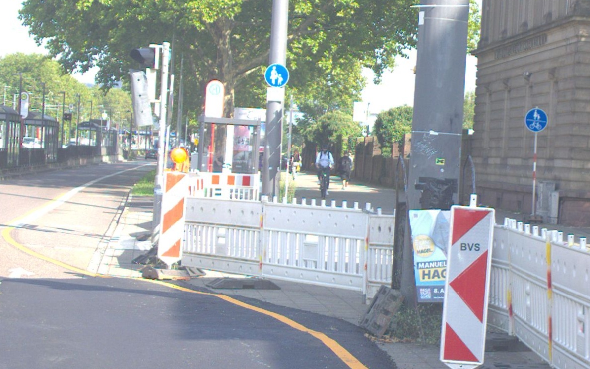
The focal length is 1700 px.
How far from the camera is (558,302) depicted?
12.3m

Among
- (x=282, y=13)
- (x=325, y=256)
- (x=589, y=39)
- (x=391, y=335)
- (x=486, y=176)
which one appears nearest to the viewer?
(x=391, y=335)

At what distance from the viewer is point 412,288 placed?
614 inches

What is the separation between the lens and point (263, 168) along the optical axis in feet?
141

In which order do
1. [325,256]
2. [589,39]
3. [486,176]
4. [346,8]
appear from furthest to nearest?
1. [346,8]
2. [486,176]
3. [589,39]
4. [325,256]

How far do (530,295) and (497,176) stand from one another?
1671 inches

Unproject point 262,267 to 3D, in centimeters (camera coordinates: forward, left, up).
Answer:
(2081, 40, -101)

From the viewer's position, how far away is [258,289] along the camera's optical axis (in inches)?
760

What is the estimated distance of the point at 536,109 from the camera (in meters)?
43.3

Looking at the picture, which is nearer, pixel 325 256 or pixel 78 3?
pixel 325 256

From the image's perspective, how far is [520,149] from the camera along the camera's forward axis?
52831 millimetres

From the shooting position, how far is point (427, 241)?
14831mm

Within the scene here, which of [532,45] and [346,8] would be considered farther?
[346,8]

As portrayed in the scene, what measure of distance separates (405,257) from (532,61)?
3703 cm

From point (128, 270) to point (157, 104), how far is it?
838cm

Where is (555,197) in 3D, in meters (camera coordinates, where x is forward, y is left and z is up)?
(44.81, -6.88, -0.34)

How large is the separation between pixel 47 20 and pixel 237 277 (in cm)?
4135

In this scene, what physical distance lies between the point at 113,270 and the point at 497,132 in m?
36.8

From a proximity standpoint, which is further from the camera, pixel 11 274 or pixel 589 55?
pixel 589 55

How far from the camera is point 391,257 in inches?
725

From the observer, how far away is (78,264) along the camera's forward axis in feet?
72.9

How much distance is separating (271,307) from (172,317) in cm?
140

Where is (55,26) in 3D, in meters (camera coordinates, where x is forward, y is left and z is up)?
(68.19, 9.57, 6.27)
